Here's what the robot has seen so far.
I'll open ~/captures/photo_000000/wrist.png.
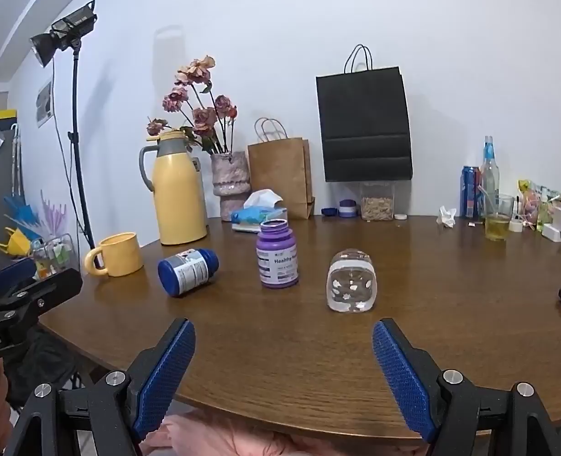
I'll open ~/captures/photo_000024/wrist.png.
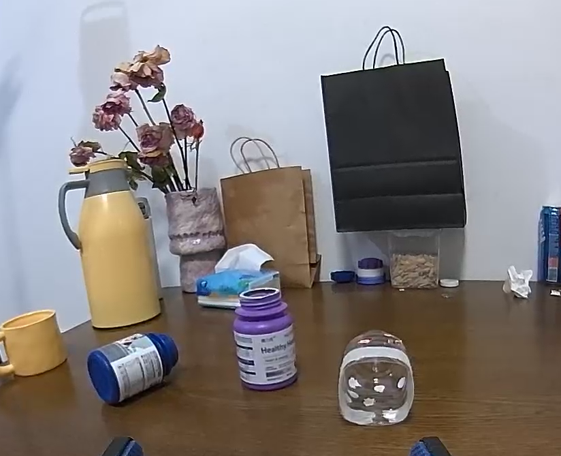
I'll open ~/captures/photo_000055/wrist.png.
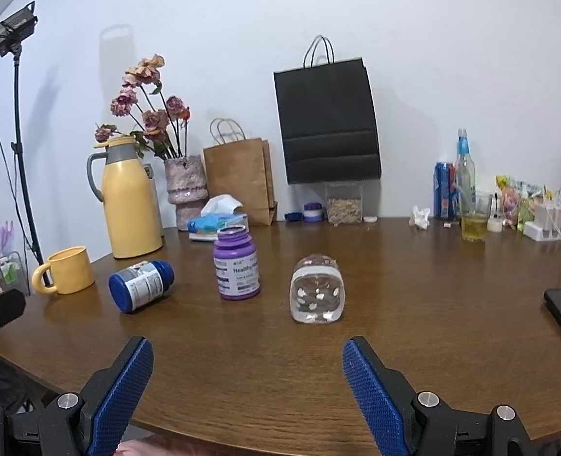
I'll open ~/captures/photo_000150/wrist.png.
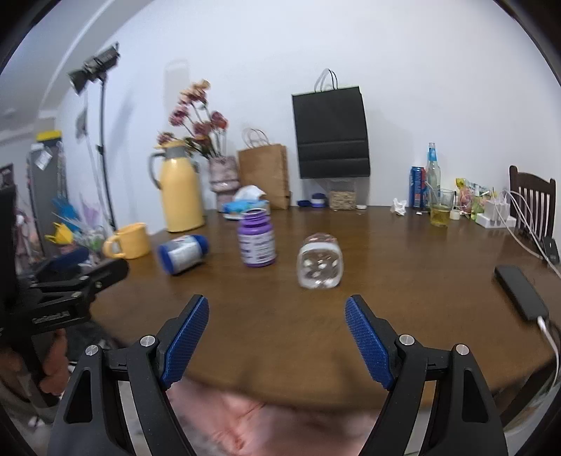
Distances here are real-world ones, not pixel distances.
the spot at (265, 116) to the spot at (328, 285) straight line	31 inches
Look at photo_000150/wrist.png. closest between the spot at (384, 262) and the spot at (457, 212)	the spot at (384, 262)
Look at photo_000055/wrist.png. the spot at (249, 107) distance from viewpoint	35 inches
